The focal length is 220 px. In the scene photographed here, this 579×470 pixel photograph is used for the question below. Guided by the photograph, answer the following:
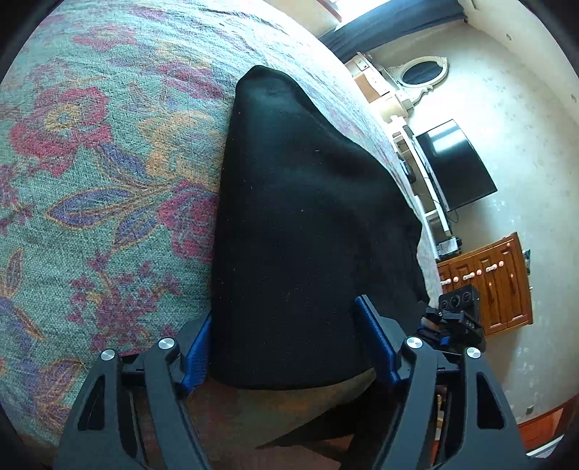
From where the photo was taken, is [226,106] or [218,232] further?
[226,106]

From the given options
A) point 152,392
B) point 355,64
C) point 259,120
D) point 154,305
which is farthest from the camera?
point 355,64

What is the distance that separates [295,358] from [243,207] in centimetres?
7.6

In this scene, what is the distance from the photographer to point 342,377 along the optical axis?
0.10m

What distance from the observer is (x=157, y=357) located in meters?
0.06

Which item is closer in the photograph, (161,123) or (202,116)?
(161,123)

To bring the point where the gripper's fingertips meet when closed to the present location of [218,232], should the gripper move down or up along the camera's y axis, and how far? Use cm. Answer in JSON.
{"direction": "up", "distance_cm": 3.9}

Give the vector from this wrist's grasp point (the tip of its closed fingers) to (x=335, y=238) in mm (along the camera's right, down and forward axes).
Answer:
(28, -37, 2)

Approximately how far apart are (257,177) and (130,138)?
0.08m

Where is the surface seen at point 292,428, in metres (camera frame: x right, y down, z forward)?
(0.001, 0.117, 0.103)

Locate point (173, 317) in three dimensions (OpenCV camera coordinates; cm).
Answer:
(-5.3, 3.5, 8.7)

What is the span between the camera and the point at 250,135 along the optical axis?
0.418 feet

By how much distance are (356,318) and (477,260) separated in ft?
5.25

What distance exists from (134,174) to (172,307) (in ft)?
0.23

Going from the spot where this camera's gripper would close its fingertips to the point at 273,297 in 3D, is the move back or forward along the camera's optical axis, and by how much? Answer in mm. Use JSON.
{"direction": "back", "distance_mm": 34}

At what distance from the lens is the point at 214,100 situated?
0.15m

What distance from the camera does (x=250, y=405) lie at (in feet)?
0.30

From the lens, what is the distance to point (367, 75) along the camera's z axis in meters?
2.00

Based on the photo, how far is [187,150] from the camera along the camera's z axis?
12.1 centimetres

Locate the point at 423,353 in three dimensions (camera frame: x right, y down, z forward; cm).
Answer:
(4.8, 4.1, 6.3)

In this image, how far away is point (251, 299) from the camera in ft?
0.30

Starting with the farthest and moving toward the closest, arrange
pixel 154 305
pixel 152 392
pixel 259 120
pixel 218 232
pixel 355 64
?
pixel 355 64 > pixel 259 120 > pixel 218 232 > pixel 154 305 > pixel 152 392

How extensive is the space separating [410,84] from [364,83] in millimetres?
644

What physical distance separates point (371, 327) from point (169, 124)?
0.17 meters

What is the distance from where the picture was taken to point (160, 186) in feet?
0.34

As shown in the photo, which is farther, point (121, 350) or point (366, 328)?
point (366, 328)

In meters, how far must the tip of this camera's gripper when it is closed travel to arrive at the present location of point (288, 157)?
0.09
